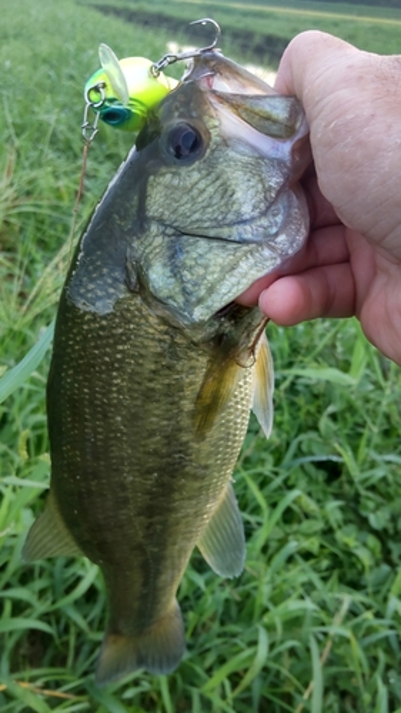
For this image, determine the depth of the green and yellow lure near 126,90.
42.5 cm

Do you know how wide the fish is?
10.0 cm

What's the minimum gripper opening that fits around the green and yellow lure near 126,90?
3.1 cm

